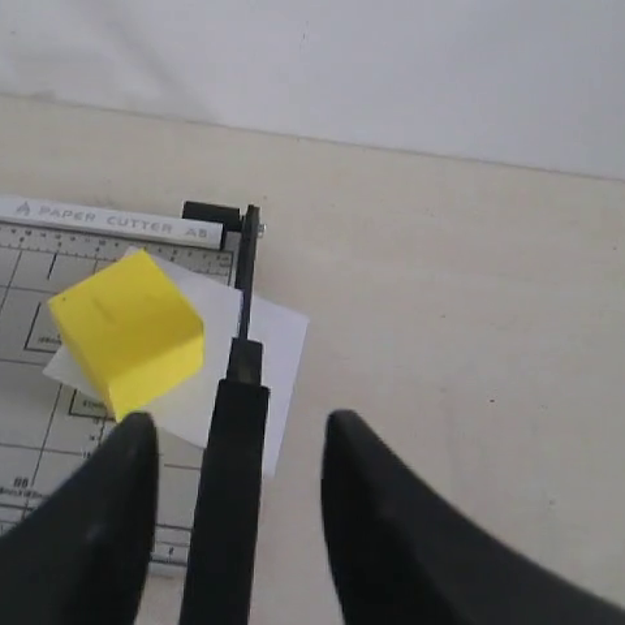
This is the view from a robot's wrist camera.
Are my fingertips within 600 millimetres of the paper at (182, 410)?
yes
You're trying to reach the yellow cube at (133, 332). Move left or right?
left
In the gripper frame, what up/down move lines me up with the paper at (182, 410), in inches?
down by 5.0 inches
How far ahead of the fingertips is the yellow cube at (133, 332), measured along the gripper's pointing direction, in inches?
7.9 inches
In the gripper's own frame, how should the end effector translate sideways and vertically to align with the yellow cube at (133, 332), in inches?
left by 2.1 inches, then down by 2.6 inches
